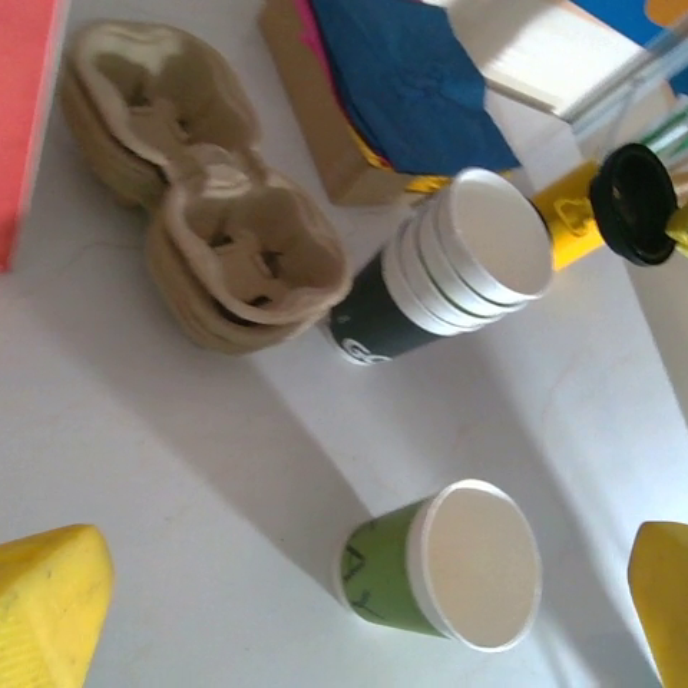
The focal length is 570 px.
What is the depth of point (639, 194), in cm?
41.3
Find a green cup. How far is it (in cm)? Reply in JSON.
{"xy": [446, 566], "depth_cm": 30.7}
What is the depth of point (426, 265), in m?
0.337
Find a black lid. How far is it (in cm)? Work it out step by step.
Position in the image: (634, 199)
Edge pixels: (617, 151), (654, 264)
Apparent size = sqrt((654 - 617)^2 + (264 - 151)^2) = 119 px
Real size: about 8.6 cm
Depth = focal length * real size / apparent size = 570 * 8.6 / 119 = 41.2 cm
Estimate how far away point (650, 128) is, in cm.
58.8
